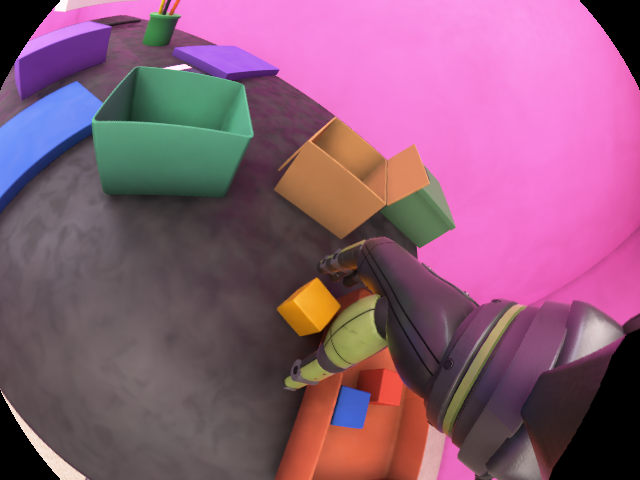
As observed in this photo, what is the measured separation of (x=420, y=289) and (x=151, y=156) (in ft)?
0.704

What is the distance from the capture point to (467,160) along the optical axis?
77.9 centimetres

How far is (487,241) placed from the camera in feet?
3.351

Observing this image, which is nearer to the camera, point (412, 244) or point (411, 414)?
point (411, 414)

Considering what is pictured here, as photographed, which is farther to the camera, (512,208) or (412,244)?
(512,208)

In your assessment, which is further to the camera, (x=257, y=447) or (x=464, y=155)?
(x=464, y=155)

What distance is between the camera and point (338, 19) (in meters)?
0.518

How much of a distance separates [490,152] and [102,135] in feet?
3.891

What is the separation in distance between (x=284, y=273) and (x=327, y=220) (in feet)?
0.338

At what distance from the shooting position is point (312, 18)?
530 millimetres

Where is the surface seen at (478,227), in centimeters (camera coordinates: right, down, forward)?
(90.9, -7.2, 98.6)

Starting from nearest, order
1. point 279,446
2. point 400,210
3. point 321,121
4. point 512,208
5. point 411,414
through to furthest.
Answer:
point 279,446
point 411,414
point 400,210
point 321,121
point 512,208

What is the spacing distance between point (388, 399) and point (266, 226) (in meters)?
0.235

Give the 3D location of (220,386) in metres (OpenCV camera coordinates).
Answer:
(-0.082, 0.120, 0.133)

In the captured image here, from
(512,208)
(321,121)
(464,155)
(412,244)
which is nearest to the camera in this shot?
(412,244)

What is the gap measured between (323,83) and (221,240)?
0.869 metres

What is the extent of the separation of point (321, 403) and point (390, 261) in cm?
13.3

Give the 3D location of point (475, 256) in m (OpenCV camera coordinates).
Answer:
(1.008, 0.107, 1.123)

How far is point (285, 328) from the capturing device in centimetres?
19.6

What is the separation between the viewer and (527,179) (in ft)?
2.268

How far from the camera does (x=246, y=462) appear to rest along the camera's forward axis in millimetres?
101

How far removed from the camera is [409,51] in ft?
1.798

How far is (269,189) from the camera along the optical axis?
27.6 cm
